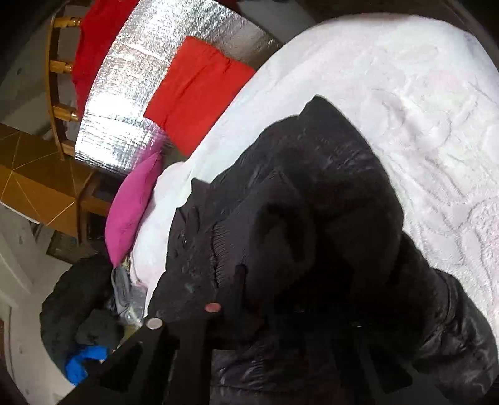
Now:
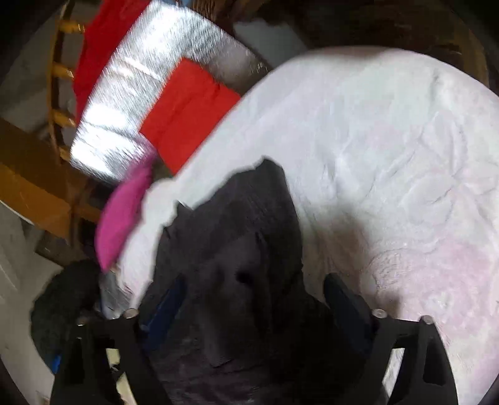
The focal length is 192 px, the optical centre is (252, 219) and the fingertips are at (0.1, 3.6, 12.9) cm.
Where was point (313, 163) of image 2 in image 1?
[373, 106]
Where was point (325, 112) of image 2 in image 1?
[369, 62]
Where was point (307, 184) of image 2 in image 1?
[372, 129]
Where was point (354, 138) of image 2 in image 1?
[413, 81]
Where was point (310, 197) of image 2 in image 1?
[379, 143]
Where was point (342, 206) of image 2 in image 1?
[423, 150]
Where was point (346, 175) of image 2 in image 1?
[419, 117]
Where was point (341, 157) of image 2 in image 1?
[406, 99]
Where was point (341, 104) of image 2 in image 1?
[385, 54]
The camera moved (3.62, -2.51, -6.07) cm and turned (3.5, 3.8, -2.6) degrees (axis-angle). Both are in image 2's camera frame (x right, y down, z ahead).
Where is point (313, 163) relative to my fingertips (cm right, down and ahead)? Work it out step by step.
Match in image 1: (373, 106)
Lens distortion: too large to triangulate
Depth by eye ~ 19.9 cm
Right of the camera ~ 6.8 cm
Down from the camera ~ -6.2 cm
From the fingertips = (right, down, depth) - fingertips = (6.8, -6.2, 19.9) - (0.1, 3.6, 12.9) = (6.7, -9.8, 7.0) cm
Between the fingers? no
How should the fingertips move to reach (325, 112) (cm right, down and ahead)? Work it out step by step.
Match in image 1: (369, 62)
Lens distortion: too large to triangulate
Depth by eye ~ 21.2 cm
Right of the camera ~ 9.5 cm
Down from the camera ~ -14.2 cm
From the fingertips = (right, down, depth) - fingertips = (9.5, -14.2, 21.2) - (0.1, 3.6, 12.9) = (9.4, -17.8, 8.3) cm
Between the fingers? no
